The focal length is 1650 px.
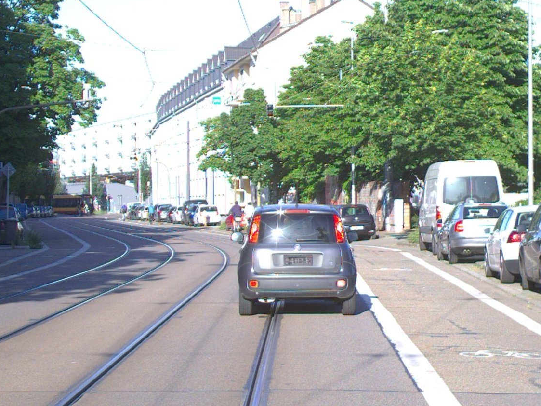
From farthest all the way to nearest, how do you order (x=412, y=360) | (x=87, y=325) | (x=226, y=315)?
(x=226, y=315), (x=87, y=325), (x=412, y=360)

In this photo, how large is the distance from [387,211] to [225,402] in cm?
6486

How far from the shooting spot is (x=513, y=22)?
219 ft

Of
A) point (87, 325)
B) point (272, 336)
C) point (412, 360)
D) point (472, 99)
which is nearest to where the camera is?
point (412, 360)

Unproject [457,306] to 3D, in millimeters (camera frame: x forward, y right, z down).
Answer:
(25351, 2888, 1590)

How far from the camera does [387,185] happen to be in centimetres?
7776

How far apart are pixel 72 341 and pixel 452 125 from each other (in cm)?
3436

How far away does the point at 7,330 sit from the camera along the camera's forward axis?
20480 millimetres

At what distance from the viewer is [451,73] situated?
176 feet

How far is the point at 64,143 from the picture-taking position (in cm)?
7738

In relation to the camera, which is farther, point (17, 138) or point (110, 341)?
point (17, 138)

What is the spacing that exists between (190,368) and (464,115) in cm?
3978

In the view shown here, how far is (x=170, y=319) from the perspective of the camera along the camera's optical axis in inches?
882

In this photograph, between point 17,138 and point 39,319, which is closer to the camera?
point 39,319

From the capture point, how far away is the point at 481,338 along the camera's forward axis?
64.4ft

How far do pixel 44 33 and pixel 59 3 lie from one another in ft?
10.5

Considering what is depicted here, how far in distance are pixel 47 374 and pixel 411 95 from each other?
134 feet

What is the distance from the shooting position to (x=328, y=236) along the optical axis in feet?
71.2

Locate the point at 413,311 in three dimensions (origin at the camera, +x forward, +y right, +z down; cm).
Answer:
(2408, 209, 158)

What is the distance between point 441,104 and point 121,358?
120 feet

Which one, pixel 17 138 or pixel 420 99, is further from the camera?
pixel 17 138

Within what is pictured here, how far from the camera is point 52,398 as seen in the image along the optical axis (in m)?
13.4

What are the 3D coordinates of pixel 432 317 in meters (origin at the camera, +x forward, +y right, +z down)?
(23.01, 2.26, 1.58)
